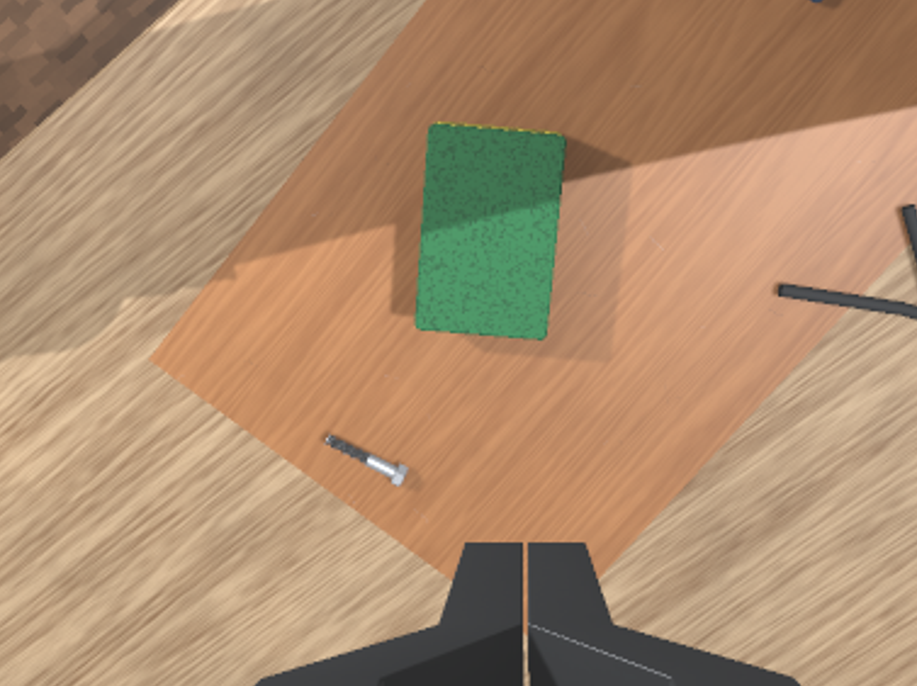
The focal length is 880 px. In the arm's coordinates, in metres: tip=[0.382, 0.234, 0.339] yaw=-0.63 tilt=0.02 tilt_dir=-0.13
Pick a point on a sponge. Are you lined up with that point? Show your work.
Sponge: at (490, 229)
Where the gripper would land: (512, 255)
Error right in the picture ≈ -0.010 m
Error up in the picture ≈ 0.012 m
Picture right, in the arm's axes = (cos(yaw), sin(yaw)) = (cos(-0.63), sin(-0.63)) = (0.808, -0.589)
Picture up, in the arm's axes = (-sin(yaw), cos(yaw)) = (0.589, 0.808)
Move = error right × picture right + error up × picture up = -0.010 × (0.808, -0.589) + 0.012 × (0.589, 0.808) = (-0.001, 0.016) m
Goal = tip + move = (0.382, 0.234) + (-0.001, 0.016) = (0.381, 0.250) m
Distance to move = √((-0.001)² + 0.016²) = 0.016 m
Lined up (within 0.02 m)? 0.016 < 0.02, so yes
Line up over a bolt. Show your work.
Bolt: at (370, 460)
Where the gripper would land: (512, 255)
Error right in the picture ≈ -0.068 m
Error up in the picture ≈ -0.100 m
Picture right, in the arm's axes = (cos(yaw), sin(yaw)) = (cos(-0.63), sin(-0.63)) = (0.808, -0.589)
Picture up, in the arm's axes = (-sin(yaw), cos(yaw)) = (0.589, 0.808)
Move = error right × picture right + error up × picture up = -0.068 × (0.808, -0.589) + (-0.100) × (0.589, 0.808) = (-0.114, -0.041) m
Goal = tip + move = (0.382, 0.234) + (-0.114, -0.041) = (0.268, 0.193) m
Distance to move = √((-0.114)² + (-0.041)²) = 0.121 m
Already lined up (within 0.02 m)? 0.121 ≥ 0.02, so no
